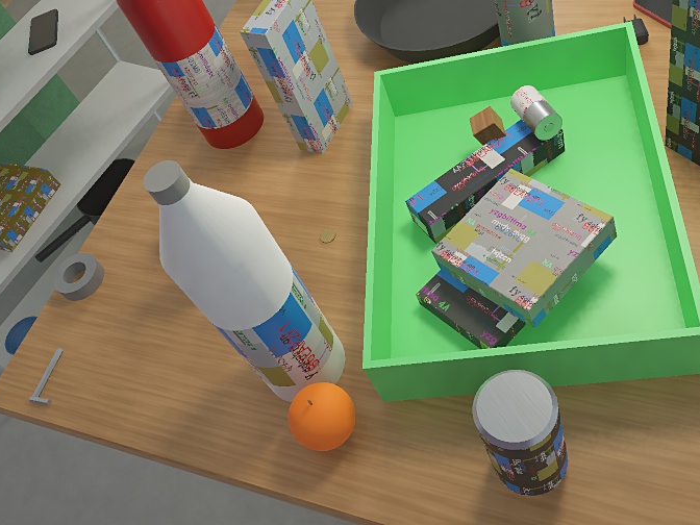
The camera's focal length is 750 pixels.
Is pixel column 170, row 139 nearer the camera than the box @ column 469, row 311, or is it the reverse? Going with the box @ column 469, row 311.
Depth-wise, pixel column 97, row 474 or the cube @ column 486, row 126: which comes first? Looks like the cube @ column 486, row 126.
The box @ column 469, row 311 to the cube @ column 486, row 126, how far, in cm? Roughly 21.8 centimeters in a straight line.
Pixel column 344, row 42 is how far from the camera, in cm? Approximately 108.7 centimeters.
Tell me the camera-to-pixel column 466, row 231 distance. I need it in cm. 76.1 centimeters.
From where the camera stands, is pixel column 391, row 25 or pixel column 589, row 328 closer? Pixel column 589, row 328 is the nearer one.
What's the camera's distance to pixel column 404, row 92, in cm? About 93.0 centimeters from the camera.
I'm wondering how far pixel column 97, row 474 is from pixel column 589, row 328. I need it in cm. Somewhere around 132.0 centimeters.
